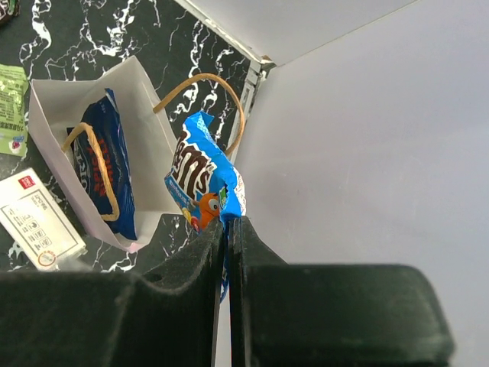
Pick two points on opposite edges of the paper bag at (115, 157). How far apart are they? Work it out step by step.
True size ≈ 13.8 cm
Edges: (76, 81), (154, 232)
Apparent size = sqrt((154 - 76)^2 + (232 - 81)^2) = 170 px
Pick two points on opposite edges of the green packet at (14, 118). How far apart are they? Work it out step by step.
True size ≈ 10.4 cm
Edges: (14, 66), (14, 154)
Apparent size = 154 - 66 = 88 px
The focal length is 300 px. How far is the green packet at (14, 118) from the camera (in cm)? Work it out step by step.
Depth = focal length * true size / apparent size = 300 * 10.4 / 88 = 35.5 cm
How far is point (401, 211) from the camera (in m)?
0.337
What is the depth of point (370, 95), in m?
0.426
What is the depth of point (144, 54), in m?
0.468
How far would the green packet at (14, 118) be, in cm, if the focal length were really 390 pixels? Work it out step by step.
Depth = focal length * true size / apparent size = 390 * 10.4 / 88 = 46.1 cm
